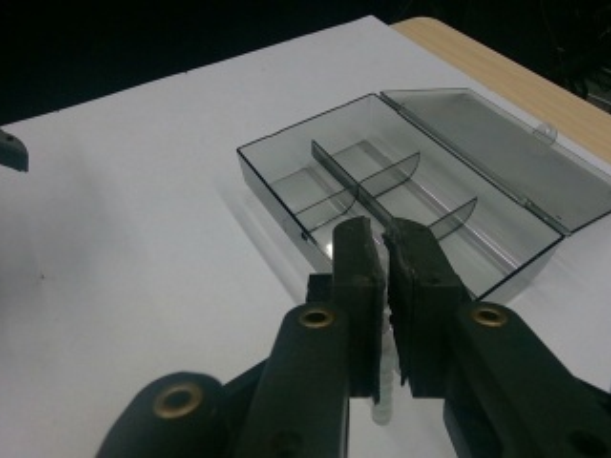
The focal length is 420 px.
How far away from the viewer does the compartment box at (417, 180) sit? (Unit: cm) Round it. Just the number.
31

The surface at (65, 212) and the surface at (266, 58): which is further from the camera?
surface at (266, 58)

please estimate depth for the surface at (514, 52)
(Unit: cm) Round it. Just the number.
134

Say how far the surface at (266, 58) is from the compartment box at (417, 180). (Unit: cm) Round it. Just the number.
25

which is deeper the surface at (100, 27) or the surface at (327, 67)
surface at (100, 27)

What's the distance from my viewpoint to the surface at (130, 308)? (Unit: cm) Round it. Just the number.
27

What is the depth value of the surface at (405, 124)? (Unit: cm) Round it. Just the number.
31

